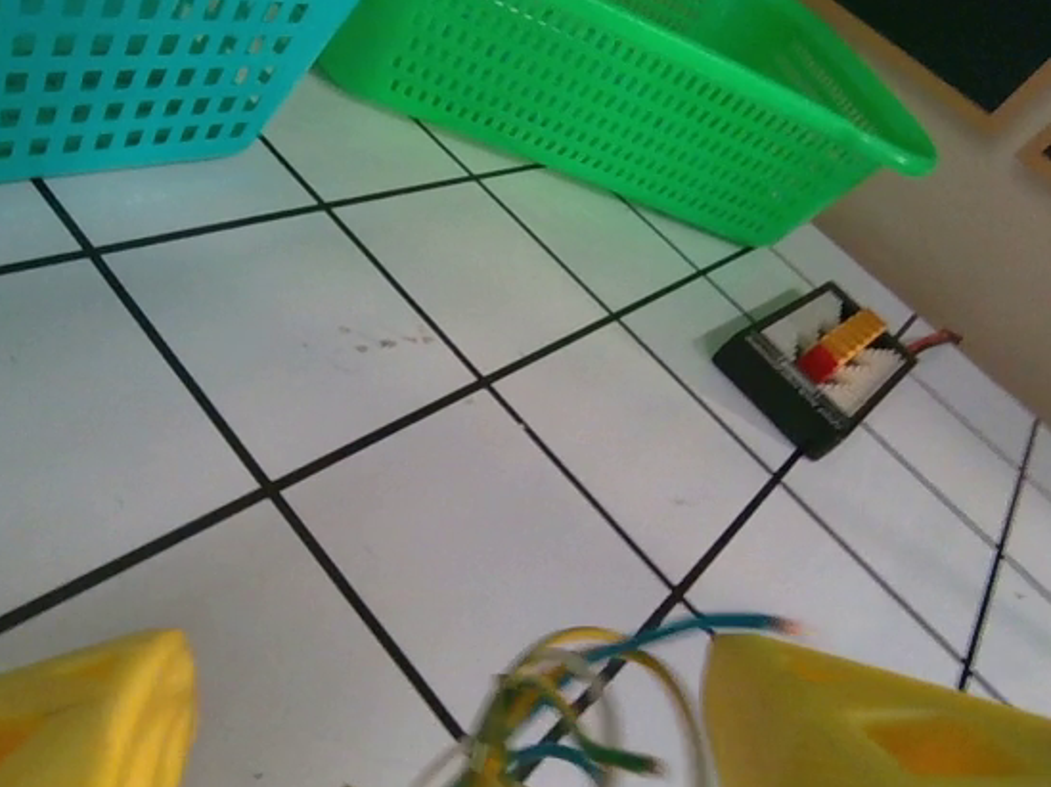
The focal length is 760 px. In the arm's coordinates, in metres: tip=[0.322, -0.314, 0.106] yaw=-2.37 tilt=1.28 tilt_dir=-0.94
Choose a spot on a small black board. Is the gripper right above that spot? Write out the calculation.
Small black board: pixel (812, 362)
Where the gripper would land: below the image
Gap right in the image ≈ 0.227 m
Gap up in the image ≈ 0.226 m
Image right, in the arm's axes = (cos(yaw), sin(yaw)) = (cos(-2.37), sin(-2.37)) = (-0.717, -0.697)
Image up, in the arm's axes = (-sin(yaw), cos(yaw)) = (0.697, -0.717)
Move = gap right × image right + gap up × image up = 0.227 × (-0.717, -0.697) + 0.226 × (0.697, -0.717) = (-0.005, -0.320) m
New position = tip + move = (0.322, -0.314) + (-0.005, -0.320) = (0.317, -0.634) m
Length of the move = √((-0.005)² + (-0.320)²) = 0.320 m
Lined up (within 0.02 m)? 0.320 ≥ 0.02, so no
